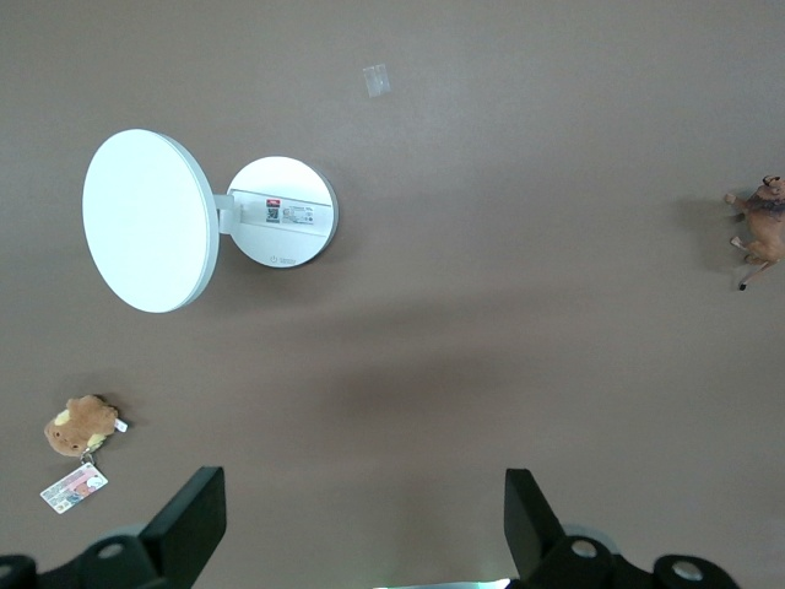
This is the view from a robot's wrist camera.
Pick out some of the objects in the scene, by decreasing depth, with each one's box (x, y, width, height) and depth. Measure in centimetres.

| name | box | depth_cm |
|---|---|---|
| brown plush keychain | [44, 395, 77, 63] | 57.1 |
| clear tape piece | [363, 64, 27, 34] | 50.9 |
| white round stand | [82, 130, 255, 183] | 30.2 |

